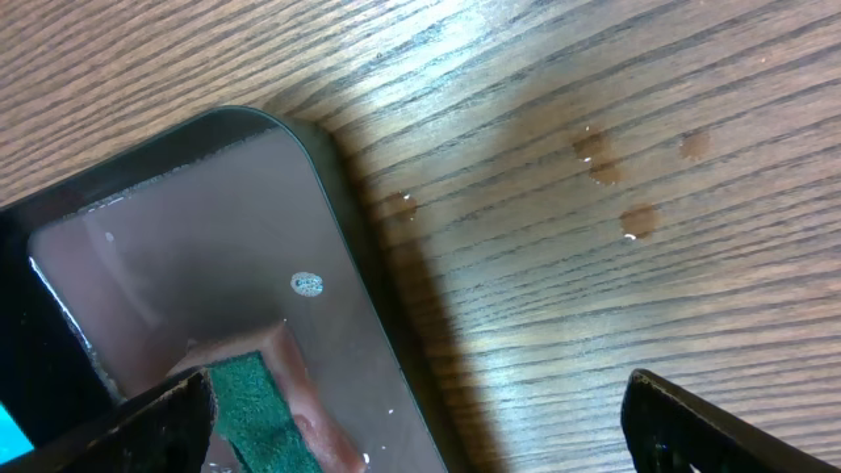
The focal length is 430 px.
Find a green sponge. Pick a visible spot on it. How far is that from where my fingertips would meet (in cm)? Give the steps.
Where the fingertips would meet: pixel (415, 391), depth: about 9.5 cm
Green sponge: pixel (255, 425), depth: about 19.5 cm
Forward = object depth - fingertip depth = 19.5 - 9.5 = 10.0 cm
Right of the fingertips: about -7.4 cm
Down from the fingertips: about 5.3 cm
Total distance = sqrt(forward^2 + right^2 + down^2) = sqrt(10.0^2 + (-7.4)^2 + 5.3^2) = 13.5 cm
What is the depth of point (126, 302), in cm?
20.7
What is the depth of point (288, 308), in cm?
19.3
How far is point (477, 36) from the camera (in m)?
0.146
